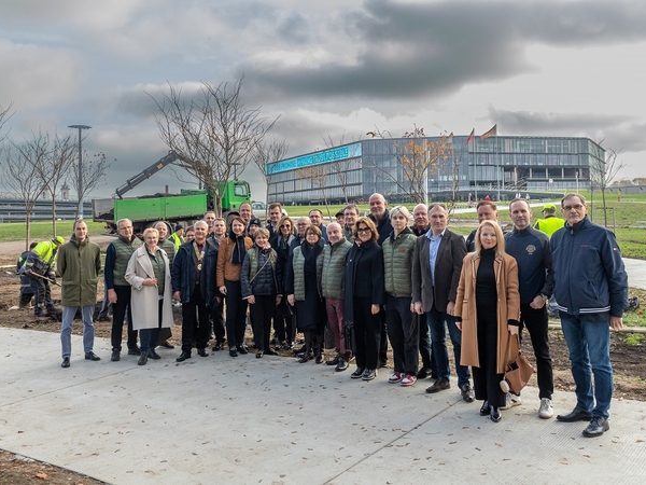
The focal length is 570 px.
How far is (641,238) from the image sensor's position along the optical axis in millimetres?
25171

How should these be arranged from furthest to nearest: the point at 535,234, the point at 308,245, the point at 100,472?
1. the point at 308,245
2. the point at 535,234
3. the point at 100,472

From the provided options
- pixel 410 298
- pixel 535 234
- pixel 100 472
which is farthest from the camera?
pixel 410 298

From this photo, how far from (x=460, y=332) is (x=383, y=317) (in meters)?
1.50

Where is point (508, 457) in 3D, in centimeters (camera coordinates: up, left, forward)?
(-160, -138, 423)

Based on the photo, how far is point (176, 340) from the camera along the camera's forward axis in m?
9.22

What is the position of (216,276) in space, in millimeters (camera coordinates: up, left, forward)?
(-471, 1473, 7907)

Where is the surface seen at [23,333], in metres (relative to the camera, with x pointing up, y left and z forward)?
(-1.56, 5.16, 9.81)

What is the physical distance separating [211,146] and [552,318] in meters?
8.65

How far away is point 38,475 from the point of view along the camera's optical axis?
4.25m

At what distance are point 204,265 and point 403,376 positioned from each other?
3269 mm

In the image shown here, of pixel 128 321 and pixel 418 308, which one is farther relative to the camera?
pixel 128 321

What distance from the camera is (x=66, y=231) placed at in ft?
124

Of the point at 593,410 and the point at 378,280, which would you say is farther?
the point at 378,280

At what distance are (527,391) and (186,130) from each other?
1113 cm

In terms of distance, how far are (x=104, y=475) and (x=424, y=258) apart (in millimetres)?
3507

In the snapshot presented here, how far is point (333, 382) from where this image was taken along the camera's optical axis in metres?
6.44

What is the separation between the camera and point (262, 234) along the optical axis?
7.62 meters

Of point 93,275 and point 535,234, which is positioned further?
point 93,275

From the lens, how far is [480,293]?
5.09 metres

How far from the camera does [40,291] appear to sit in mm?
11564

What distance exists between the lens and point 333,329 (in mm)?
7078

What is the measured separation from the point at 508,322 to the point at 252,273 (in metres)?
3.72
